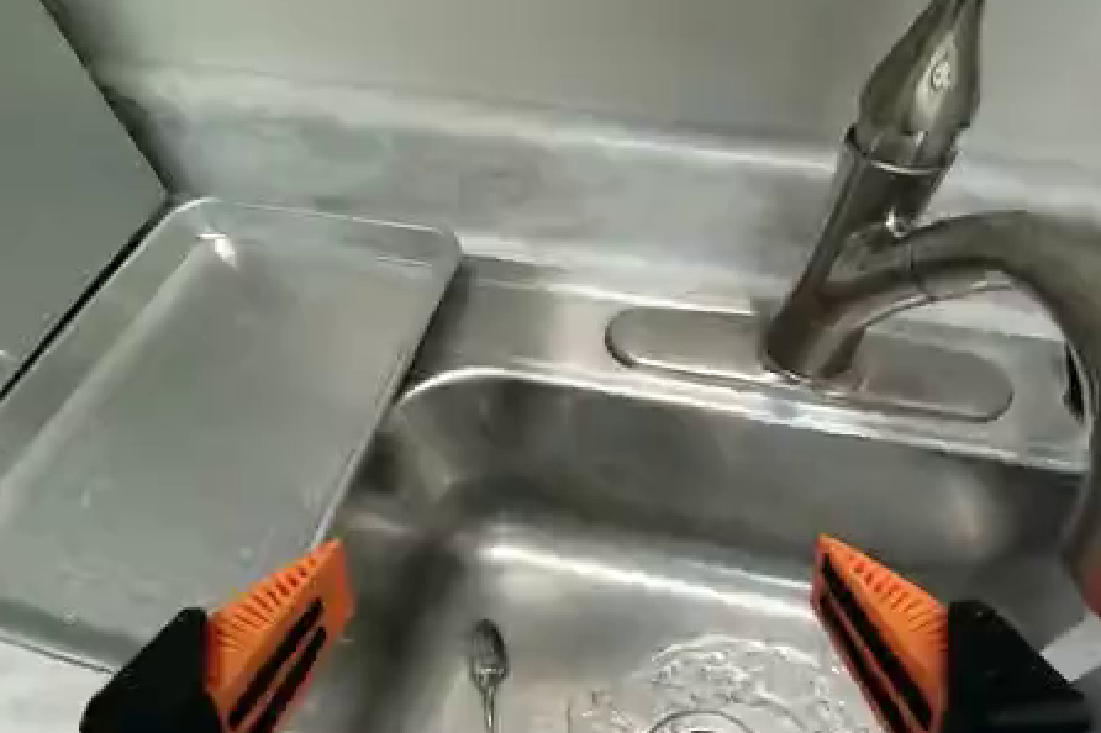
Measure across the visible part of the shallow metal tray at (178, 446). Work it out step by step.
Real size ~ 32.9 cm
Edges: (13, 641), (371, 220)
Size in the image = sqrt((371 - 13)**2 + (641 - 220)**2) = 553 px
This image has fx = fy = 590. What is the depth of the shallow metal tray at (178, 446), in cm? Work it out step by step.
Depth = focal length * real size / size in the image = 590 * 32.9 / 553 = 35.1 cm
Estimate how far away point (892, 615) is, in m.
0.14
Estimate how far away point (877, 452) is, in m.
0.38
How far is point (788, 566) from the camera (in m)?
0.49
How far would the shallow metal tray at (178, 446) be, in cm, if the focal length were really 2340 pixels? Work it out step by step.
Depth = focal length * real size / size in the image = 2340 * 32.9 / 553 = 139.2 cm
